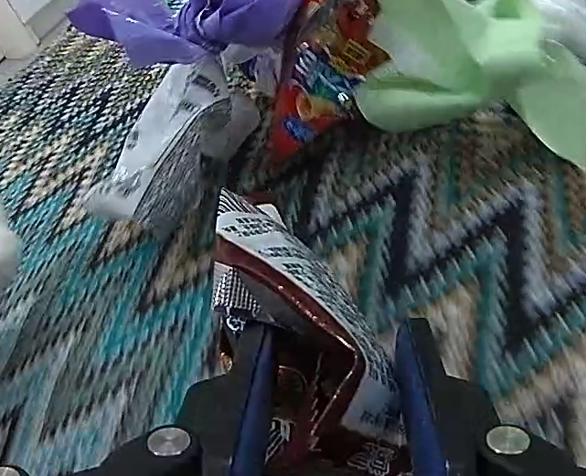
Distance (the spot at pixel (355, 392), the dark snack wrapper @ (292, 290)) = 2.5 cm
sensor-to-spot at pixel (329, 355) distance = 10.4 cm
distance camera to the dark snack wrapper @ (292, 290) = 11.3 cm
